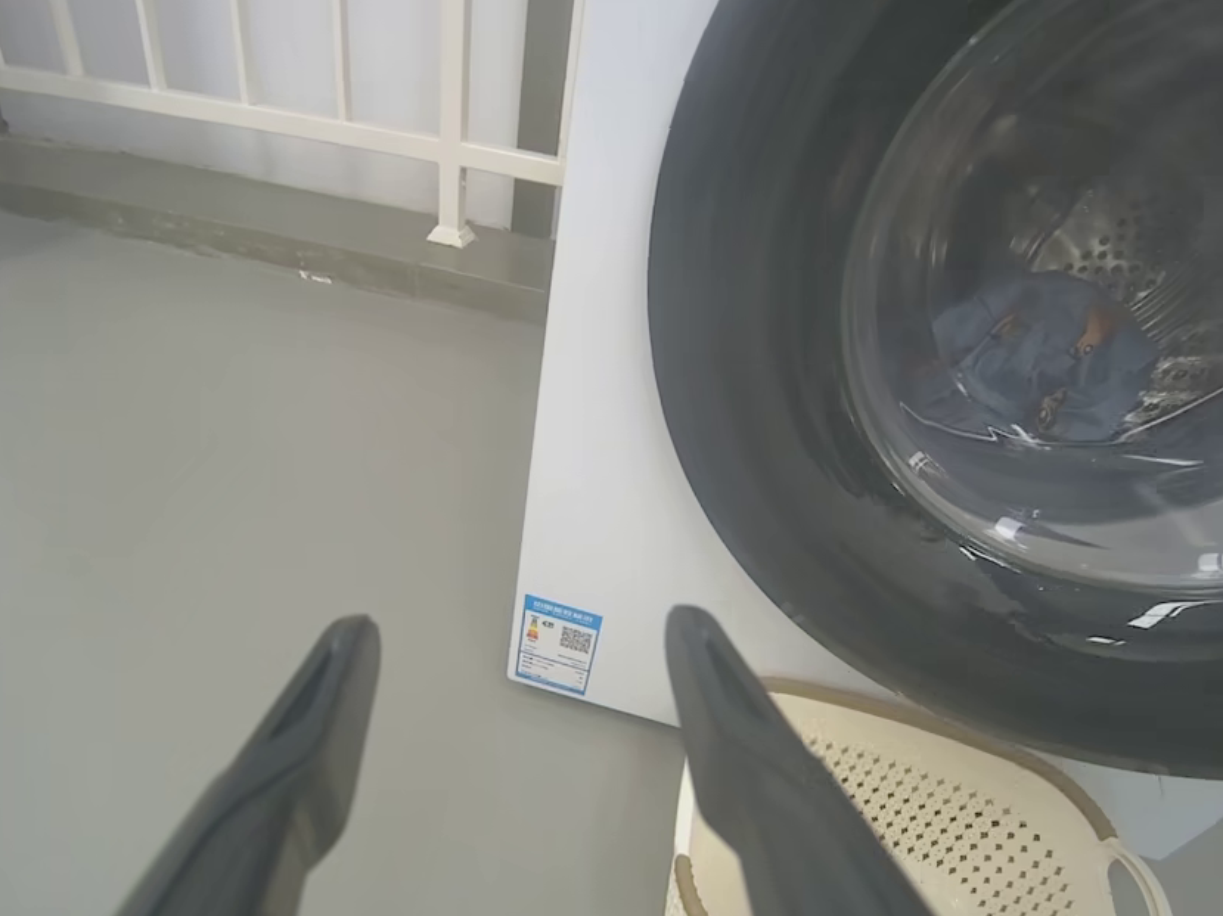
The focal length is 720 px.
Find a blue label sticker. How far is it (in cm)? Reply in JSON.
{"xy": [556, 642], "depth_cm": 58.0}
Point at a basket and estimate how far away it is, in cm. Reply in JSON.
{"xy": [927, 857], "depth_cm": 53.0}
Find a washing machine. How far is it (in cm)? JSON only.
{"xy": [601, 431], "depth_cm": 45.6}
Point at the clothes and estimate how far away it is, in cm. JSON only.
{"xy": [1036, 354], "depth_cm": 47.0}
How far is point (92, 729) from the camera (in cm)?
55.6
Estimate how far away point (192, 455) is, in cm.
84.0
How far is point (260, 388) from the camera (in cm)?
96.7
